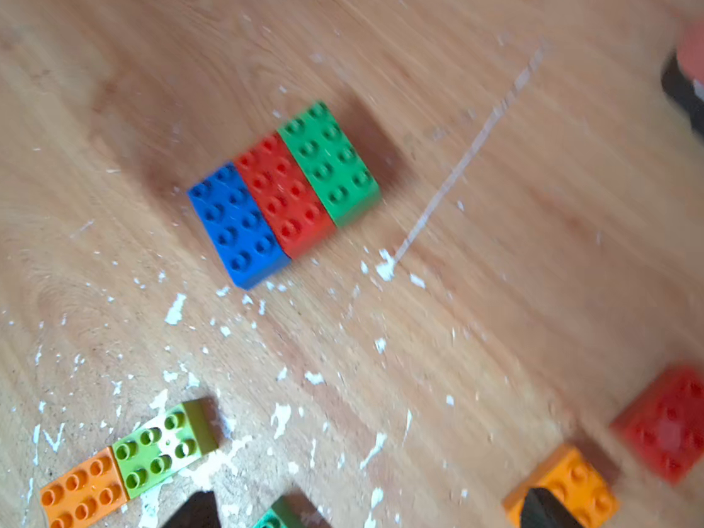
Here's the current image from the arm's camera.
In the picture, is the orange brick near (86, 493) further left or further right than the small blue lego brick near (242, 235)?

Left

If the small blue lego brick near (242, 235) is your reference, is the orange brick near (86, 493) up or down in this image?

Down

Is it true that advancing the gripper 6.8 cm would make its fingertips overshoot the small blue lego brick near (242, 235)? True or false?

False

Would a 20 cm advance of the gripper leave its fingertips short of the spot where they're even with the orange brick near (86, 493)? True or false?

False

